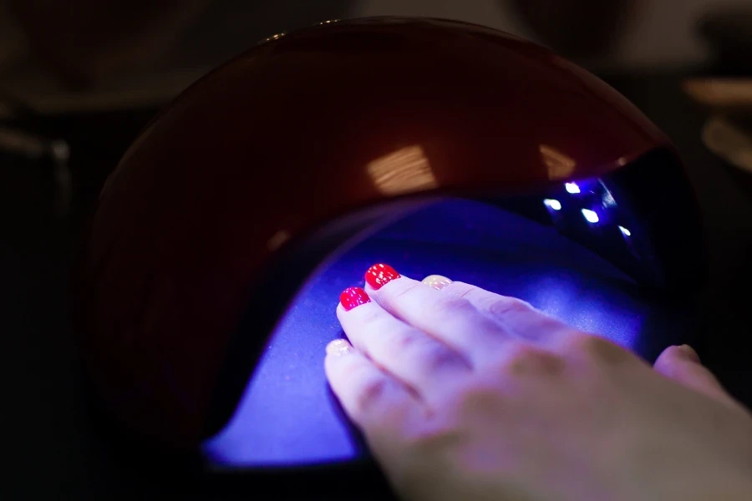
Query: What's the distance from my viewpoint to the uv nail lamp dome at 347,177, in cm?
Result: The uv nail lamp dome at 347,177 sits about 31.3 cm away.
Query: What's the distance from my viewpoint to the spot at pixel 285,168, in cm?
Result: It's about 31.5 cm away.
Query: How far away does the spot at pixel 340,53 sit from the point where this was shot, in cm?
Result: Somewhere near 34.4 cm.
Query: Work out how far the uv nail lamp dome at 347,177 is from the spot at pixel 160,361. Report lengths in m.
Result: Close to 0.084 m.
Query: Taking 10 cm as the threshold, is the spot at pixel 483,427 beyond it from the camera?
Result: Yes.
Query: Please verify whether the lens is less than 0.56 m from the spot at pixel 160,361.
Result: Yes.
